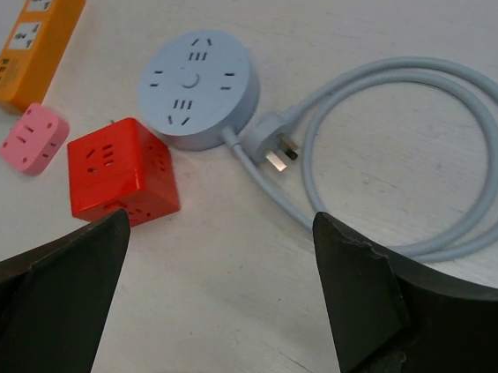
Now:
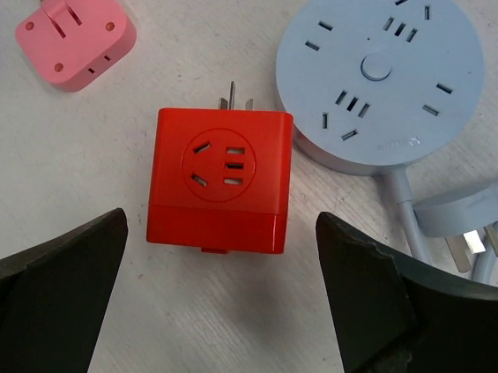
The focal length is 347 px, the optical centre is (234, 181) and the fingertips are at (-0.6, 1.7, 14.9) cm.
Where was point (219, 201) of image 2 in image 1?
[103, 175]
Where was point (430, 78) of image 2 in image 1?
[220, 72]
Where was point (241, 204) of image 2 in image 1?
[114, 172]
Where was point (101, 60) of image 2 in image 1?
[49, 146]
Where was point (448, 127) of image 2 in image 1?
[237, 92]
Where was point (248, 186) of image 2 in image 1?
[116, 161]
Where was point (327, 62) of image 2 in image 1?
[163, 89]
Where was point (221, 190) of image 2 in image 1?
[104, 170]
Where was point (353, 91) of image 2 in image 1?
[181, 97]
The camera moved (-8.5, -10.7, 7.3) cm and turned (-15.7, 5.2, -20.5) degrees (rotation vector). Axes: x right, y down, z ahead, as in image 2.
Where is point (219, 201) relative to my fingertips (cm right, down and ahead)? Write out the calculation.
In image 1: (103, 175)
Lens distortion: small
With the camera's turn undone = (103, 175) rotated by (15.7, -5.2, 20.5) degrees = (86, 19)
Parallax in y = 19 - 201 = -182 px
Pixels from centre = 19 - 181 = -162 px
Depth = (focal length · move down - pixels from centre · move ahead) / parallax = (347 · (-10.7) - (-162) · 7.3) / (-182) = (-3712.9 - (-1182.6)) / (-182) = -2530.3 / (-182) = 13.9 cm
Right of the camera = (x - centre x) · depth / focal length = (219 - 234) · 13.9 / 347 = -0.6 cm
Down from the camera = (y - centre y) · depth / focal length = (201 - 181) · 13.9 / 347 = 0.8 cm
Offset = (right, down, depth) - fingertips = (-0.6, 0.8, 13.9) - (-0.6, 1.7, 14.9) = (0.0, -0.9, -1.0) cm
Would the fingertips close on that exact spot? maybe
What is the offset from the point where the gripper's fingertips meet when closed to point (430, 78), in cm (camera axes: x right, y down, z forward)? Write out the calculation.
In image 1: (220, 72)
Lens distortion: small
With the camera's turn undone = (220, 72) rotated by (15.7, -5.2, 20.5) degrees = (248, -48)
Parallax in x = 248 - 430 = -182 px
Pixels from centre = 248 - 234 = 14 px
Depth = (focal length · move right - pixels from centre · move ahead) / parallax = (347 · (-8.5) - 14 · 7.3) / (-182) = (-2949.5 - 102.2) / (-182) = -3051.7 / (-182) = 16.8 cm
Right of the camera ≈ 9.6 cm
Down from the camera ≈ -5.1 cm
Offset = (right, down, depth) - fingertips = (9.6, -5.1, 16.8) - (-0.6, 1.7, 14.9) = (10.2, -6.8, 1.9) cm
Would the fingertips close on that exact spot? no
